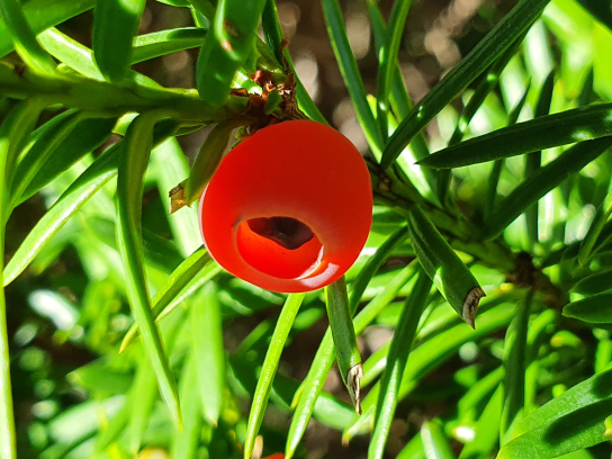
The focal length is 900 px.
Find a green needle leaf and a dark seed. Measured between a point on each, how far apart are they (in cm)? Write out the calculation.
Green needle leaf: at (135, 248), depth ≈ 5.0 cm
Dark seed: at (282, 231), depth ≈ 5.8 cm
Difference in the image plane ≈ 0.8 cm
Depth difference = 5.8 − 5.0 = 0.8 cm
Straight-line distance = √(difference in the image plane² + depth difference²) = √(0.8² + 0.8²) = 1.1 cm
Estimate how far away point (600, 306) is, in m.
0.060
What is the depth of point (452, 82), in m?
0.063
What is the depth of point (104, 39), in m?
0.048
